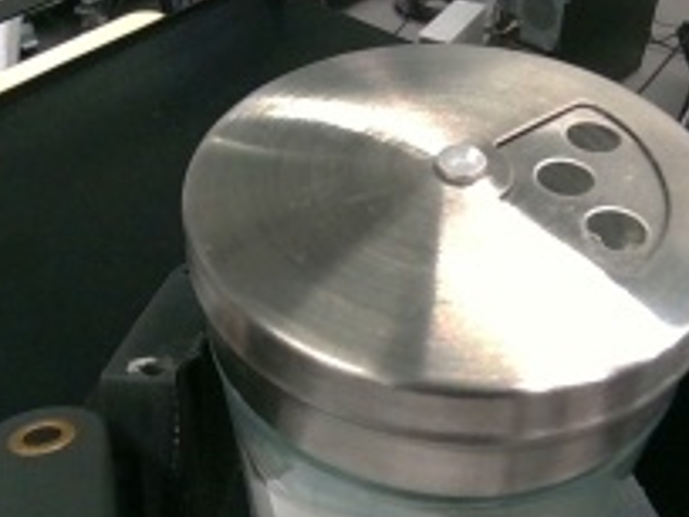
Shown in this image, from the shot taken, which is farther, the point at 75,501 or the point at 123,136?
the point at 123,136

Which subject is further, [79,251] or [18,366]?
[79,251]

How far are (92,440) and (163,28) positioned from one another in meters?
0.262

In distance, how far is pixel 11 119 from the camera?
0.258m

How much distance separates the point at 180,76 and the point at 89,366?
133 mm

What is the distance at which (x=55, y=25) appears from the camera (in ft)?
6.216

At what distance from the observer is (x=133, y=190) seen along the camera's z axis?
228mm

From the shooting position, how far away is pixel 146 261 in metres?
0.205

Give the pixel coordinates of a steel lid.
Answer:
(457, 248)

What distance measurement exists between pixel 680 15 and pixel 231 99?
83.73 inches

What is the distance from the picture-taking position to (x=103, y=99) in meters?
0.265

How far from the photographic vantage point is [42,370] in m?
0.180

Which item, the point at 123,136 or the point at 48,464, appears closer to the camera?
the point at 48,464

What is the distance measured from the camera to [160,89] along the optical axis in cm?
26.9

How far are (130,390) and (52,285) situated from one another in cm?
14.3

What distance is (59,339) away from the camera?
0.187 metres

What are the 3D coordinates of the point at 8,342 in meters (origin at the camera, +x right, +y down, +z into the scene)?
(-0.086, 0.022, 0.187)

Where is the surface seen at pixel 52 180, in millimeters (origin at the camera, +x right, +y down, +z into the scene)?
(-92, -25, 233)
